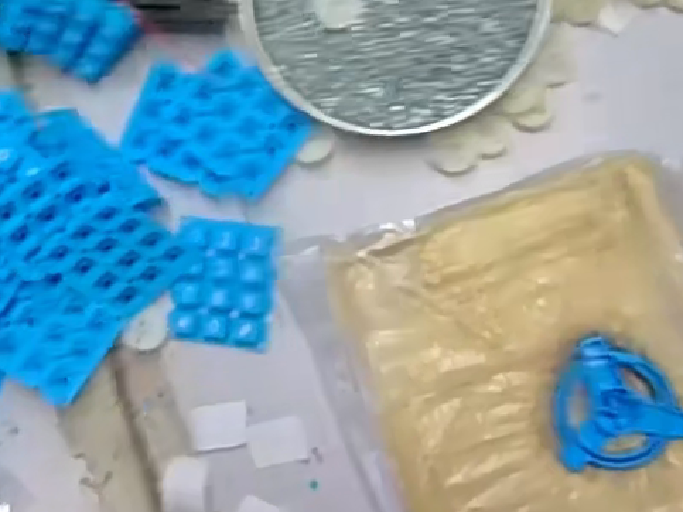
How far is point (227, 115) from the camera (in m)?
0.428
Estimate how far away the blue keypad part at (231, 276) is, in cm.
43.6
